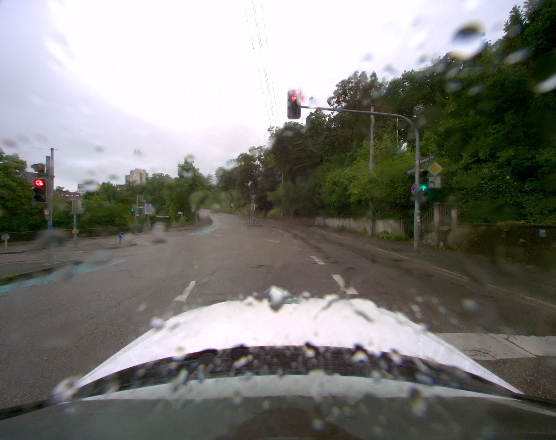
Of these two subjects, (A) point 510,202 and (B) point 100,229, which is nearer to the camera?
(A) point 510,202

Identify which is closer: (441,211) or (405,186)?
(441,211)

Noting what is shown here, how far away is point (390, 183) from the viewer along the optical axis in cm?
1198

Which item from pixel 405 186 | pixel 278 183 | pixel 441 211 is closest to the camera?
pixel 441 211

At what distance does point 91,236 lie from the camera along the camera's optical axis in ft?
73.7

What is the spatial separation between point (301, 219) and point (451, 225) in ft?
86.6

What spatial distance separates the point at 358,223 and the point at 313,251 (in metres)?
9.95

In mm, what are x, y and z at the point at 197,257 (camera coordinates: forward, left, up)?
(8453, 3435, -1552)

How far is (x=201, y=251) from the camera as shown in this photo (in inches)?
390

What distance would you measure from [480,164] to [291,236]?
11261 mm

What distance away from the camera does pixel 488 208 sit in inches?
283

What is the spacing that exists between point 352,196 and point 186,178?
30.0 metres

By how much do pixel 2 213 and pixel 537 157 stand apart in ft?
127

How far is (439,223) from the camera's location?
934 centimetres

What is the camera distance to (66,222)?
22.1m

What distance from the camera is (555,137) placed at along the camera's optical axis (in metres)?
5.65

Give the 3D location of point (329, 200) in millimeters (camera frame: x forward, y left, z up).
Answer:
(20524, -4661, 1725)

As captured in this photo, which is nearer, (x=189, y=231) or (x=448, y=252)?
(x=448, y=252)

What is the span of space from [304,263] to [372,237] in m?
8.81

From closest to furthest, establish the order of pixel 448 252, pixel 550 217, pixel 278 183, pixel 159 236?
1. pixel 550 217
2. pixel 448 252
3. pixel 159 236
4. pixel 278 183

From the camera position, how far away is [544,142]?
6622 millimetres

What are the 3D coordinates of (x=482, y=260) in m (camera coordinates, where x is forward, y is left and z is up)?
(6.75, -6.51, -1.32)

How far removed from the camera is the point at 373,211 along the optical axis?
1510 cm
